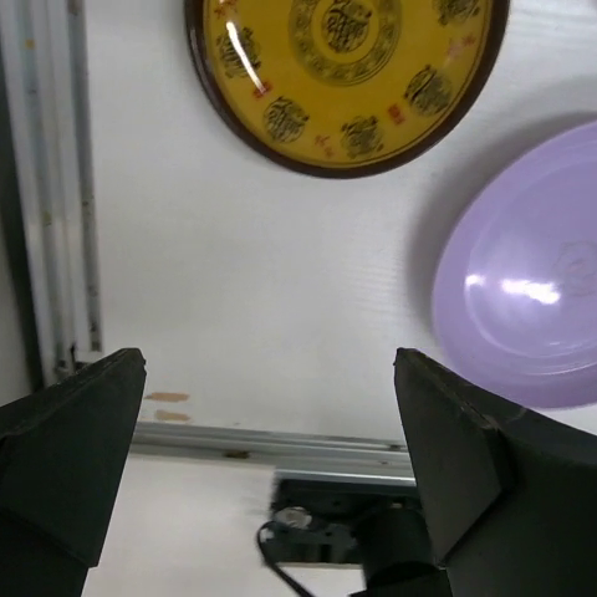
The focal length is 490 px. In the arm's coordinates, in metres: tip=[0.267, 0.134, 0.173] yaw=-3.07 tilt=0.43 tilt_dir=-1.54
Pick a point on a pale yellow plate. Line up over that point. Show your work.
Pale yellow plate: pixel (337, 87)
Going straight down, the gripper lands at: (270, 214)
Offset right in the image ≈ 0.036 m
Offset up in the image ≈ 0.071 m
Image right, in the arm's axes = (cos(yaw), sin(yaw)) = (cos(-3.07), sin(-3.07)) = (-0.997, -0.072)
Image up, in the arm's axes = (-sin(yaw), cos(yaw)) = (0.072, -0.997)
Move = offset right × image right + offset up × image up = 0.036 × (-0.997, -0.072) + 0.071 × (0.072, -0.997) = (-0.031, -0.073) m
New position = tip + move = (0.267, 0.134) + (-0.031, -0.073) = (0.236, 0.061) m
Distance to move = √((-0.031)² + (-0.073)²) = 0.079 m
Lined up before the move (within 0.02 m)? 0.079 ≥ 0.02, so no
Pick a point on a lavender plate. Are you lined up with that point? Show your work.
Lavender plate: pixel (556, 292)
Going straight down, the gripper lands at: (270, 214)
Offset right in the image ≈ 0.189 m
Offset up in the image ≈ -0.056 m
Image right, in the arm's axes = (cos(yaw), sin(yaw)) = (cos(-3.07), sin(-3.07)) = (-0.997, -0.072)
Image up, in the arm's axes = (-sin(yaw), cos(yaw)) = (0.072, -0.997)
Move = offset right × image right + offset up × image up = 0.189 × (-0.997, -0.072) + (-0.056) × (0.072, -0.997) = (-0.192, 0.042) m
New position = tip + move = (0.267, 0.134) + (-0.192, 0.042) = (0.075, 0.176) m
Distance to move = √((-0.192)² + 0.042²) = 0.197 m
Lined up (within 0.02 m)? 0.197 ≥ 0.02, so no
